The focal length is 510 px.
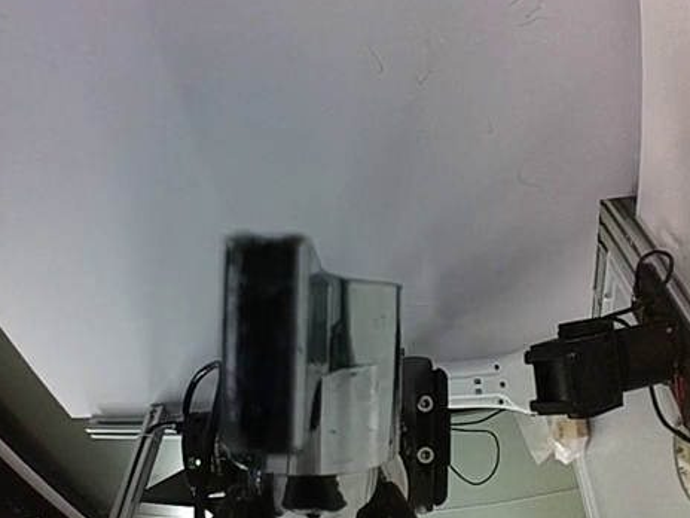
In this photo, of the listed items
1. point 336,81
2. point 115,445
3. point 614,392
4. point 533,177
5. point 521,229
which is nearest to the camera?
point 614,392

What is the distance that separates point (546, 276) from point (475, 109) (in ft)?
0.81

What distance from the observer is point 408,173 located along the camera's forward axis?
54.8cm

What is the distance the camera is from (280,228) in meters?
0.60

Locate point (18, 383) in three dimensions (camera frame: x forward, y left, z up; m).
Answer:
(1.407, 1.058, -0.415)

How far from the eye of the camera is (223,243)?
24.02 inches

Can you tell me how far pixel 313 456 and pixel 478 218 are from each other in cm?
53.4

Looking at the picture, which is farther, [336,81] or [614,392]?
[336,81]

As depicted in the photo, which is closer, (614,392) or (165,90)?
(614,392)

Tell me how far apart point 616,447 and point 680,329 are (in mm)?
321

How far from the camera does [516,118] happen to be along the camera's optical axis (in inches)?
19.71

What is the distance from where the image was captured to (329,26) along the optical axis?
454mm

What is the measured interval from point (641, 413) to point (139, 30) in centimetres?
71.9

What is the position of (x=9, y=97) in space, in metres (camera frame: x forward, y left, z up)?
(0.492, 0.392, 0.190)

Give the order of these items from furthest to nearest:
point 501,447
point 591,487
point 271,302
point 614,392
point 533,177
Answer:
1. point 501,447
2. point 591,487
3. point 533,177
4. point 614,392
5. point 271,302

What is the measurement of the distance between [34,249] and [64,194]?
120mm

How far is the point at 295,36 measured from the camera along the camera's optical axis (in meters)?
0.46

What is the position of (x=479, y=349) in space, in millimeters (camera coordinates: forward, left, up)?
(707, -192, -128)

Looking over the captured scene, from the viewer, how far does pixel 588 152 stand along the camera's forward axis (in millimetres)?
518

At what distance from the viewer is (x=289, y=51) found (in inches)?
18.51

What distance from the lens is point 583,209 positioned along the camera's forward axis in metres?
0.56

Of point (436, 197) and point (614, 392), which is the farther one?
point (436, 197)

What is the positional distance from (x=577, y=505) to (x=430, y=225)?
1.74 metres
